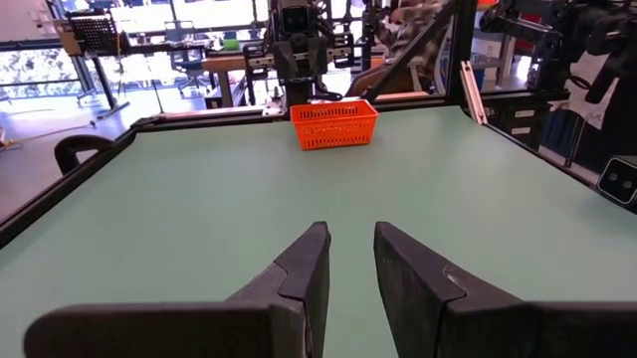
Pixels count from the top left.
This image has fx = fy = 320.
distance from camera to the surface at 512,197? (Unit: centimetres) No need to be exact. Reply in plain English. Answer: The surface at 512,197 has a depth from the camera of 40 cm.
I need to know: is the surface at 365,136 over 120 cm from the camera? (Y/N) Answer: N.
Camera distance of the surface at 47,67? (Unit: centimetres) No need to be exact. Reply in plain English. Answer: Measured from the camera, the surface at 47,67 is 359 cm away.
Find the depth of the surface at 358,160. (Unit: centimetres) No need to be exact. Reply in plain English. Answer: From where the picture was taken, the surface at 358,160 is about 52 cm away.
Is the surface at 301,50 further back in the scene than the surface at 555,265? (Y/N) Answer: Y.
